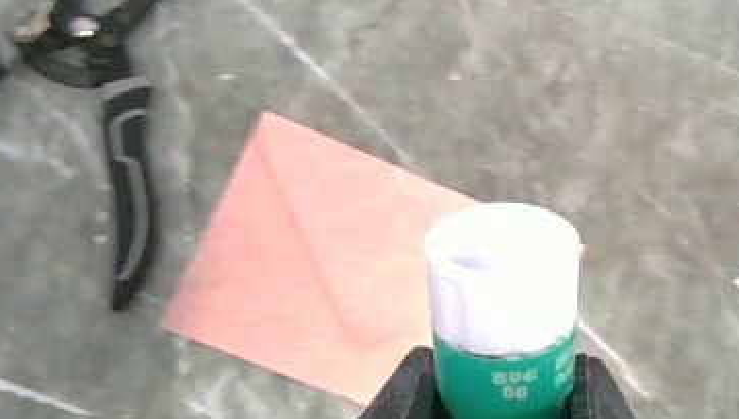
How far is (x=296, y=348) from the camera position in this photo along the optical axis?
0.403 metres

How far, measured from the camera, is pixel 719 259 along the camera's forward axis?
43.4 cm

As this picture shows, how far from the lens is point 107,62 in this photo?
43.1 cm

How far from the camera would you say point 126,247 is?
40.5 centimetres

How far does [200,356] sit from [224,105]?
0.384 feet

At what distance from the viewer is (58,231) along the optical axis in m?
0.413

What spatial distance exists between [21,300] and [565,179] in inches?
9.81

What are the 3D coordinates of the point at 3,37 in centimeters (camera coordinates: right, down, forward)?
(-15.5, -7.3, 42.8)

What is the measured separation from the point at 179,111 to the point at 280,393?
0.137m

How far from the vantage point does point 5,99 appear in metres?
0.429

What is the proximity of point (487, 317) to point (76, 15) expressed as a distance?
371 mm

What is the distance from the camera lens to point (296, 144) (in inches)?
16.96

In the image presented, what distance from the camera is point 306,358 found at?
15.81 inches

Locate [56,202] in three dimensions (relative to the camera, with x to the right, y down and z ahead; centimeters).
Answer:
(-13.1, -0.2, 41.7)

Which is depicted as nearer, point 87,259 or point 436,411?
point 436,411

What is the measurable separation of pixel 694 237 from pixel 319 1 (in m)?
0.223

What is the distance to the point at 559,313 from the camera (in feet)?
0.355

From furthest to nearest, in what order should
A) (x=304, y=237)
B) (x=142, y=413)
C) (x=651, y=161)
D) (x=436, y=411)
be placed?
(x=651, y=161)
(x=304, y=237)
(x=142, y=413)
(x=436, y=411)

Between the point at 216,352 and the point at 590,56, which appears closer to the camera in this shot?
the point at 216,352

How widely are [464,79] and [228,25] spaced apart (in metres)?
0.115

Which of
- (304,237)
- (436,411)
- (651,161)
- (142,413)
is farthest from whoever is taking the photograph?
(651,161)

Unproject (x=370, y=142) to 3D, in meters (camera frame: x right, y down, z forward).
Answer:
(0.002, -0.032, 0.437)

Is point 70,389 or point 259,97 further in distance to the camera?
point 259,97
